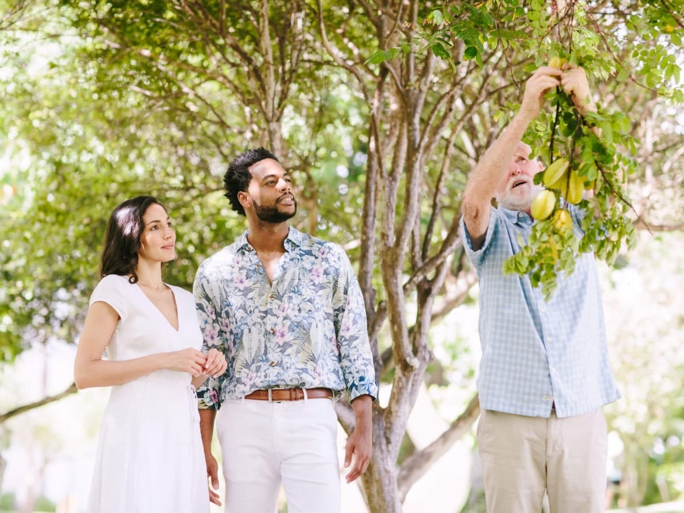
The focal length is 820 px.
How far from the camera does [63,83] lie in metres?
8.70

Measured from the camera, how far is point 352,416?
5.45 metres

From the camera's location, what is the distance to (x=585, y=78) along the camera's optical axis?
2.44m

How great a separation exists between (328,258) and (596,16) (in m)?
3.45

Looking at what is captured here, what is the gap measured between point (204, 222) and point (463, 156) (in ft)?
9.07

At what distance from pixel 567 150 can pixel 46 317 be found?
732 centimetres

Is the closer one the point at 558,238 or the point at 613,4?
the point at 558,238

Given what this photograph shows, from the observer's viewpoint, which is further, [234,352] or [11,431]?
[11,431]

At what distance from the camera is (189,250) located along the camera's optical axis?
8195mm

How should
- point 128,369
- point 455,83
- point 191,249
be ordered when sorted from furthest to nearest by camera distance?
point 191,249 → point 455,83 → point 128,369

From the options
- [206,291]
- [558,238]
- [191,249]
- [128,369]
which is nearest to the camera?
[558,238]

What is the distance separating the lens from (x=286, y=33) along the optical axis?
5.75 meters

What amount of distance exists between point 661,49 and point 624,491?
78.6ft

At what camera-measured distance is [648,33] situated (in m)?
2.84

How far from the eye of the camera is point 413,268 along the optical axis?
5887 millimetres

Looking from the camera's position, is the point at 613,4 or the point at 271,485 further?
the point at 613,4

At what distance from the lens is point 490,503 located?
3.27 meters

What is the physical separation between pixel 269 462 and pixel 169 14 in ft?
14.3

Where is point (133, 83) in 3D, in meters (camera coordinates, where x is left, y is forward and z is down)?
(1.83, 7.23, -1.52)

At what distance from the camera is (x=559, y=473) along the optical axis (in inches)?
124

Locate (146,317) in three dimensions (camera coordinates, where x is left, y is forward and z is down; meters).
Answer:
(0.81, 3.40, 0.25)

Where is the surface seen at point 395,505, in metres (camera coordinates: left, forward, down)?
(-0.35, 5.41, 1.63)

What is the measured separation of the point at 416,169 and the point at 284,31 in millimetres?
1399
